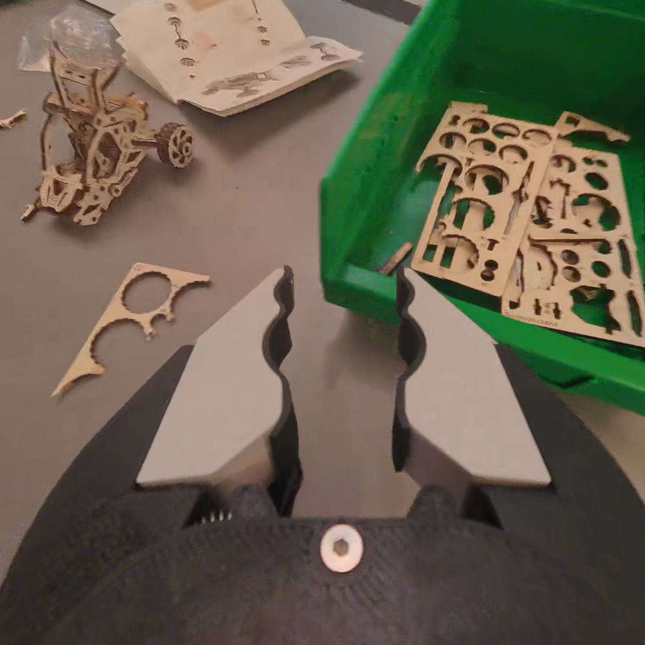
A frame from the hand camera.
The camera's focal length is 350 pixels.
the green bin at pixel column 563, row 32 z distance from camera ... 10.1in.
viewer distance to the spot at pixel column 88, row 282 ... 9.9in.
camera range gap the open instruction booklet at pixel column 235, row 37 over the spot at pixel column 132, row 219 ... 2.6in.
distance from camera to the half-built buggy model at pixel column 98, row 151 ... 10.2in.
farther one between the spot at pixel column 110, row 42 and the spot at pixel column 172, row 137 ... The spot at pixel column 110, row 42.
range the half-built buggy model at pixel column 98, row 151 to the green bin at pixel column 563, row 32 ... 14.6in.
